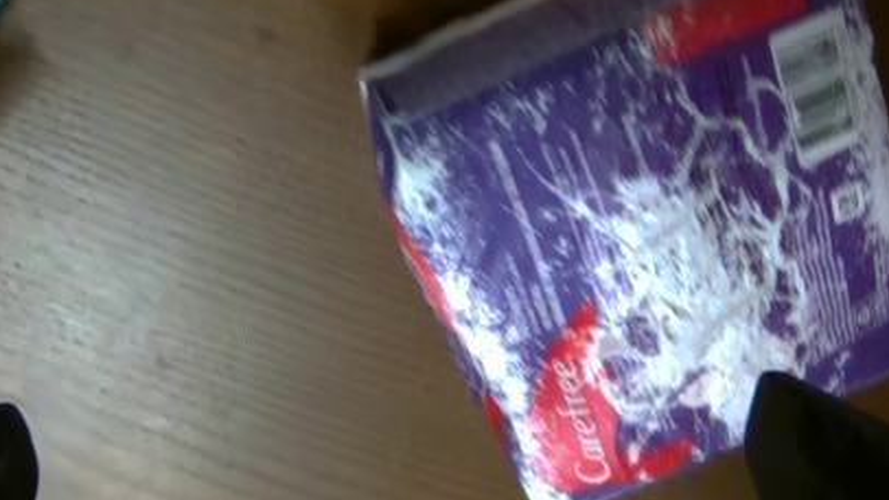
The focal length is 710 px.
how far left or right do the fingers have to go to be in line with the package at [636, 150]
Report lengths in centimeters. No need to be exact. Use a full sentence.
The horizontal offset in the image from the tool tip to the package at [636, 150] is 6 centimeters right.
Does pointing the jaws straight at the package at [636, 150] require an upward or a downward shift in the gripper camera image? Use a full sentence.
For the fingers to point right at the package at [636, 150], the wrist-cam view says move up.
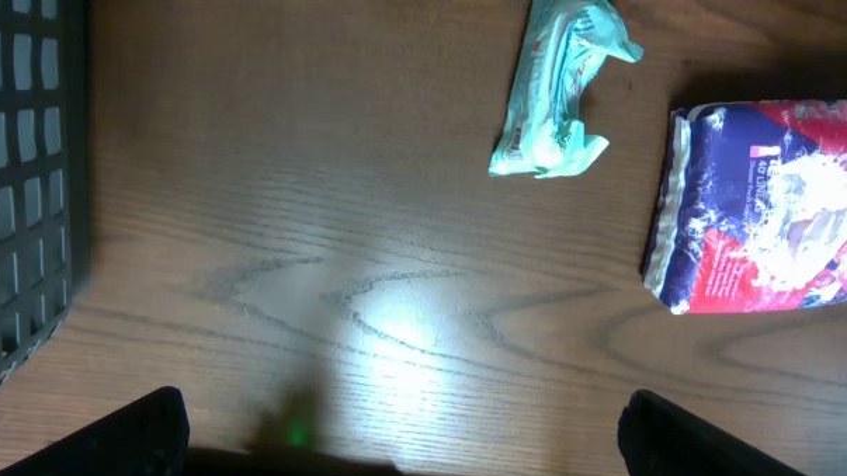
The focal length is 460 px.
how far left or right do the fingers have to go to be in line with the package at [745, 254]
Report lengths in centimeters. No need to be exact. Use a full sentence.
The horizontal offset in the image from the tool tip to the package at [745, 254] is 22 centimeters right.
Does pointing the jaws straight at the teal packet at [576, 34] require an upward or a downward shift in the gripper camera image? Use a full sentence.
For the fingers to point right at the teal packet at [576, 34], the wrist-cam view says move up.
